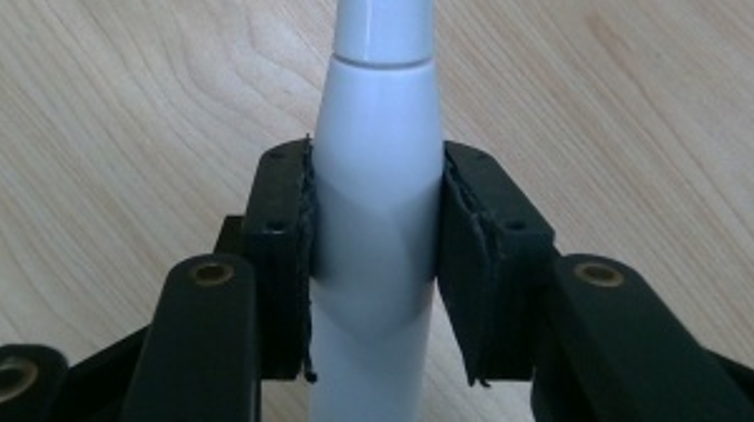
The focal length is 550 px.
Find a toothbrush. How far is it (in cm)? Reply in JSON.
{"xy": [375, 151], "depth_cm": 8.7}
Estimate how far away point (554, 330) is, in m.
0.069
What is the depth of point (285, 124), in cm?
19.5
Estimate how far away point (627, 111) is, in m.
0.201
